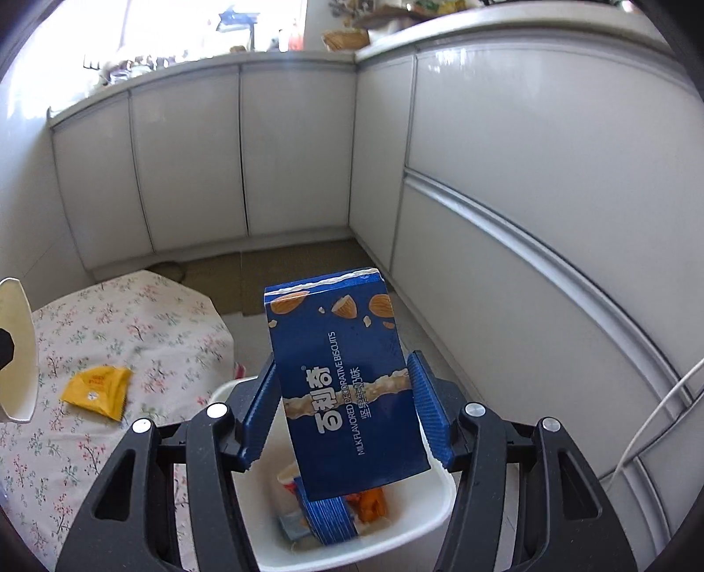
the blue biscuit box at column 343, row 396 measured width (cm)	5
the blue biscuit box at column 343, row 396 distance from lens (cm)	10
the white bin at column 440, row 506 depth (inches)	7
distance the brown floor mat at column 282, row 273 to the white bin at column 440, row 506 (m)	0.85
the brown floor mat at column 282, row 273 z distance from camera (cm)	93
